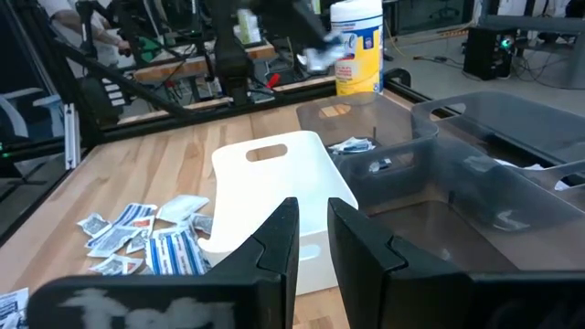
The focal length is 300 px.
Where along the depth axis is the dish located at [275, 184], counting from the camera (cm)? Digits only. 42.1
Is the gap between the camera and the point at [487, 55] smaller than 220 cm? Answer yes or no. No.
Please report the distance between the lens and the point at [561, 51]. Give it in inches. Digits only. 119.8
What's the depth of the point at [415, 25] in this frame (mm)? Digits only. 5115
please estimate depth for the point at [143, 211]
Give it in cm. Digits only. 43.4
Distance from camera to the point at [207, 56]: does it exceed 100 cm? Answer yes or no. Yes.
